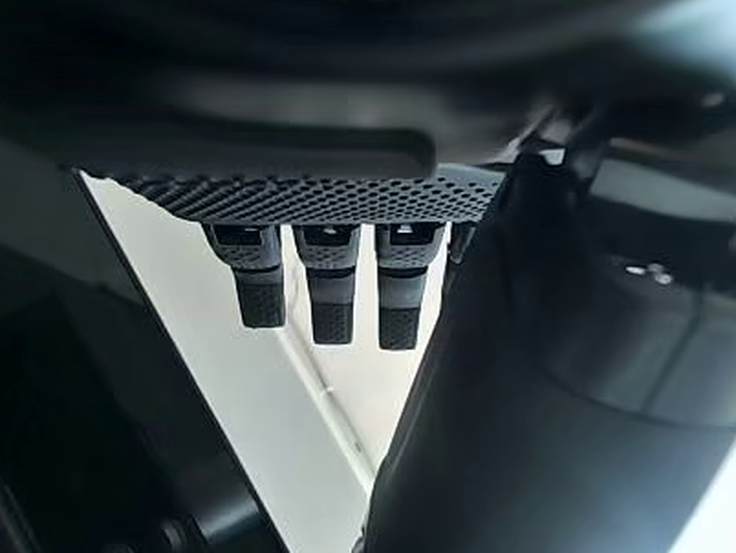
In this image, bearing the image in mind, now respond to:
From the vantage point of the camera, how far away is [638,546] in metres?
0.057

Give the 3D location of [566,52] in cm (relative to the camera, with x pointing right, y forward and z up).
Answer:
(1.6, 4.8, 1.8)

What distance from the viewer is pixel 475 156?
0.197ft

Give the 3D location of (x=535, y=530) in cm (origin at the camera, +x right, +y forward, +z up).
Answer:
(1.8, 5.7, -2.7)

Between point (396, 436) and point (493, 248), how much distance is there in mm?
31

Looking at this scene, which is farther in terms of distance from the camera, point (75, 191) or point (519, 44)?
point (75, 191)

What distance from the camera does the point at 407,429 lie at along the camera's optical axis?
0.073m

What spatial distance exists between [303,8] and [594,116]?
0.028 m

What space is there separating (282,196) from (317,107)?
43 millimetres

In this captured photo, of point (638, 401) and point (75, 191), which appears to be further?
point (75, 191)

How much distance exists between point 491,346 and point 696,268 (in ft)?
0.067

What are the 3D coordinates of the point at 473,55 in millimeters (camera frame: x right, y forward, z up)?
(9, 49, 18)

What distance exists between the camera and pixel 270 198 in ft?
0.315

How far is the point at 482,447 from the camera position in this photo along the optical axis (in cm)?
6.0

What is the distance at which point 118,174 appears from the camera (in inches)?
2.85

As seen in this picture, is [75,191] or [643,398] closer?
[643,398]

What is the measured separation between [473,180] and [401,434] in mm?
39

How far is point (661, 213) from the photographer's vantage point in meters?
0.053

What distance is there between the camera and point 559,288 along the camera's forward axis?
0.054 metres

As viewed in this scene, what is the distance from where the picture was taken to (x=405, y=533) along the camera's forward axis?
71 millimetres
